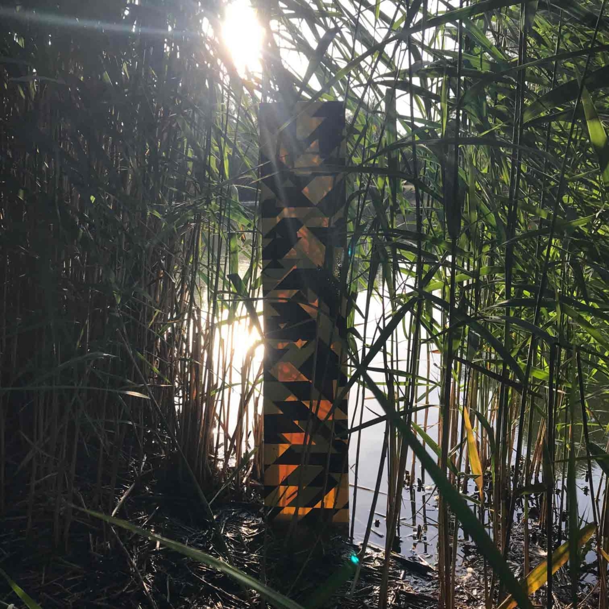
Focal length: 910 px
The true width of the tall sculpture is 28 centimeters.
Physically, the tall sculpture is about 148 centimeters in length.
